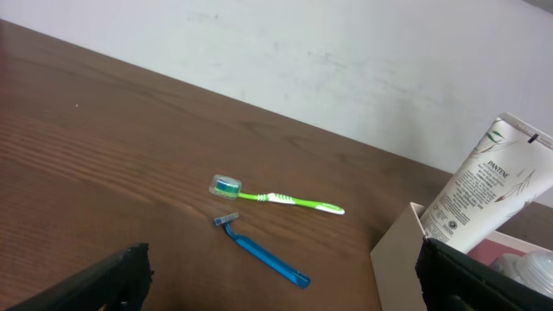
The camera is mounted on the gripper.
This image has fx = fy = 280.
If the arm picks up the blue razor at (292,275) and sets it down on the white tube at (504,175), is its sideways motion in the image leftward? no
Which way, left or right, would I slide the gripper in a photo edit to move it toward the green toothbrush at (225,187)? left
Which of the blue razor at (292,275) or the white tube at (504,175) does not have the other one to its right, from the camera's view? the white tube
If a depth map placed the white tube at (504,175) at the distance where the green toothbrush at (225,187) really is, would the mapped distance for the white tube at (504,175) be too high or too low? too high
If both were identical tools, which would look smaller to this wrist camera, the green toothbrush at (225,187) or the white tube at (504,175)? the green toothbrush
